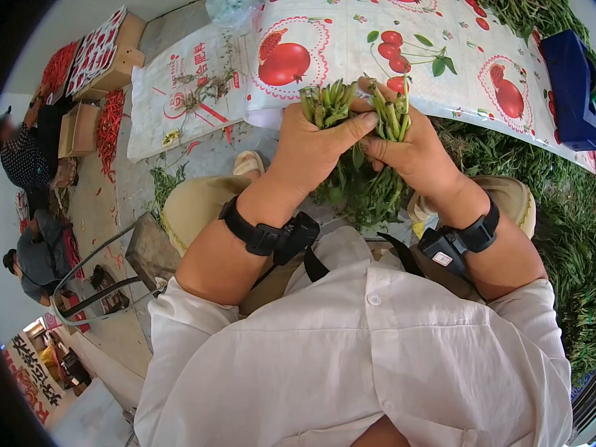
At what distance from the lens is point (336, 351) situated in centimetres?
15.5

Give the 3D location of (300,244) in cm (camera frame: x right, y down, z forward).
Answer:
(0.3, 2.5, 27.3)

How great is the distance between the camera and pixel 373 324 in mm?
165

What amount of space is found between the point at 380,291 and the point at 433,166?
0.410ft

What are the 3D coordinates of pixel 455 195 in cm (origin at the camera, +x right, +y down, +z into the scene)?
(15.1, -2.7, 18.2)

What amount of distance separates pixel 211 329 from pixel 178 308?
41mm

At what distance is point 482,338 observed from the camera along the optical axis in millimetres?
124

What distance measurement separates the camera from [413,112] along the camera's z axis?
17.4 cm

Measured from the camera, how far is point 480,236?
0.18m

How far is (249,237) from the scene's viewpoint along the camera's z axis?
0.760 feet

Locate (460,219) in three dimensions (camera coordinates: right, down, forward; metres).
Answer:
(0.166, -0.004, 0.192)

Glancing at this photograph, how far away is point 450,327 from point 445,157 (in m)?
0.16

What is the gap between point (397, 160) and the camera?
0.611ft

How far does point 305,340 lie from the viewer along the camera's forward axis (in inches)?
6.57

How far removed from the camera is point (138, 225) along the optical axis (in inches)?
33.94

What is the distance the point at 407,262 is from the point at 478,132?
0.61 m
